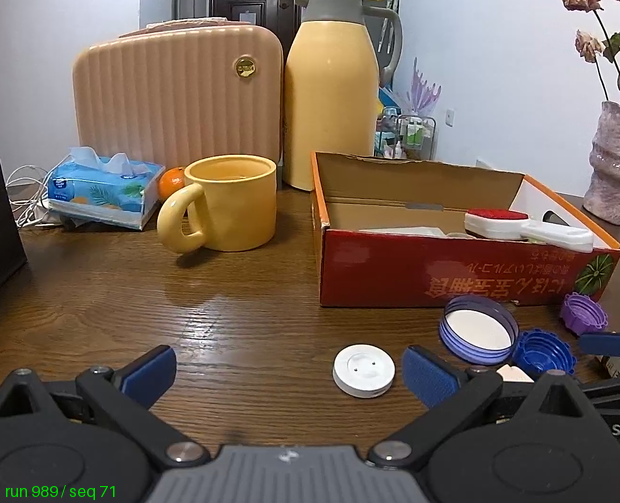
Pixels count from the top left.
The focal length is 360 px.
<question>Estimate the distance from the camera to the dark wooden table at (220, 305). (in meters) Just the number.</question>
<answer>0.280</answer>
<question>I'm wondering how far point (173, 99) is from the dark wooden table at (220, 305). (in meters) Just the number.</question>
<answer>0.303</answer>
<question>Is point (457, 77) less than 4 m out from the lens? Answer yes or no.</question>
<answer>yes</answer>
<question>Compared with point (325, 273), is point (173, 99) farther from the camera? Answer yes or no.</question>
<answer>yes</answer>
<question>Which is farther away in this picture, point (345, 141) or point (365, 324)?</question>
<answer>point (345, 141)</answer>
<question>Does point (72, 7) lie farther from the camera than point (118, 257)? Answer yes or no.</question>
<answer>yes</answer>
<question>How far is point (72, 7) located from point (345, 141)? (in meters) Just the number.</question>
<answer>2.860</answer>
